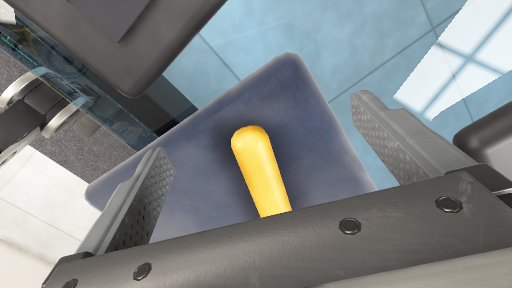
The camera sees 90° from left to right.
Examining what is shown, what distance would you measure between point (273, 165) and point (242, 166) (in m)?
0.02

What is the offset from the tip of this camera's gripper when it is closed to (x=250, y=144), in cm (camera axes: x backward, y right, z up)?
(-1.2, -0.4, -0.5)

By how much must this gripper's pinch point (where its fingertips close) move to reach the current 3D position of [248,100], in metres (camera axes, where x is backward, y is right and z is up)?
(-0.020, -0.005, 0.024)

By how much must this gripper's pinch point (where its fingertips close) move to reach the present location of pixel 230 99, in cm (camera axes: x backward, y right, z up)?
(-2.3, -1.8, 2.5)

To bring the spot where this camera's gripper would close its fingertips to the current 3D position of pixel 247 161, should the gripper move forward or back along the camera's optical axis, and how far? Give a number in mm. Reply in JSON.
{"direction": "forward", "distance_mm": 18}

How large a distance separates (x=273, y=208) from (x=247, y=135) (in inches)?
2.49

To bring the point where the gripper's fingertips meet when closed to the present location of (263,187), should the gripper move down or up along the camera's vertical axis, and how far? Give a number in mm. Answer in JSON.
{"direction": "down", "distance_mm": 36}

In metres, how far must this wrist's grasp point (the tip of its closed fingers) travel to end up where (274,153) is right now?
0.05

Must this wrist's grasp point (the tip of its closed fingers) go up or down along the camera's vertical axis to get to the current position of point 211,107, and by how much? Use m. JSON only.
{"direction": "up", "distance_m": 0.020}

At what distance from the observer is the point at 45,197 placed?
3.897ft

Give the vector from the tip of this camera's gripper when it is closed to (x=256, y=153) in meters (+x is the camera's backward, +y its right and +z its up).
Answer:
(-0.015, 0.000, -0.011)

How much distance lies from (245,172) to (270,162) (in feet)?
0.06

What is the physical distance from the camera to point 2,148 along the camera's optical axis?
0.42 m

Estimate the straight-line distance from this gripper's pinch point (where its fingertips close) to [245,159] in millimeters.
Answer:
25

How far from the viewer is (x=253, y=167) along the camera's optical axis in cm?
17.3

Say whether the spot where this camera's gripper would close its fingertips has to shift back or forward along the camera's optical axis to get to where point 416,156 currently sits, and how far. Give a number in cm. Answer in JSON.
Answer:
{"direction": "back", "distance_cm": 6.5}

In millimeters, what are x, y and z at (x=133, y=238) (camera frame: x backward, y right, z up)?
(-108, -51, -39)

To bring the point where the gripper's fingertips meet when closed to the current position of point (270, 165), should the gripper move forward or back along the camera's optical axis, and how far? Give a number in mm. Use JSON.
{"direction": "forward", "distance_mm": 23}

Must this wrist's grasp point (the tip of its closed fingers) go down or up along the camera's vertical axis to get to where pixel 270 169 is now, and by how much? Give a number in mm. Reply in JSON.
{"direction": "down", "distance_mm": 23}

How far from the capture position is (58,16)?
0.14m
